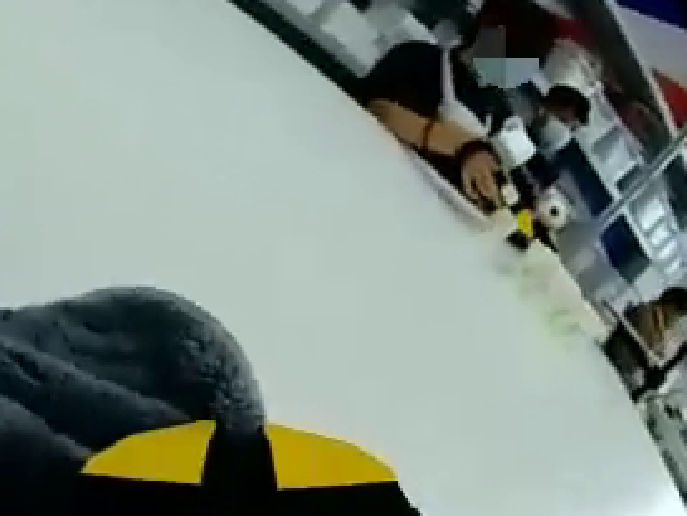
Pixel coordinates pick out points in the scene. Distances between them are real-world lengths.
Prompt: Find the distance between the point at (x=680, y=190) and the point at (x=625, y=288). Round it.
Response: 0.9 metres

Prompt: Find the distance between the point at (x=567, y=61) and the point at (x=429, y=451). Round it.
Response: 2.6 metres

Prompt: Find the distance between the point at (x=466, y=434) and the point at (x=378, y=51). Round it.
Response: 2.0 metres

Prompt: checking depth order, the point at (x=429, y=451) or the point at (x=625, y=288) nearer the camera?
Response: The point at (x=429, y=451)

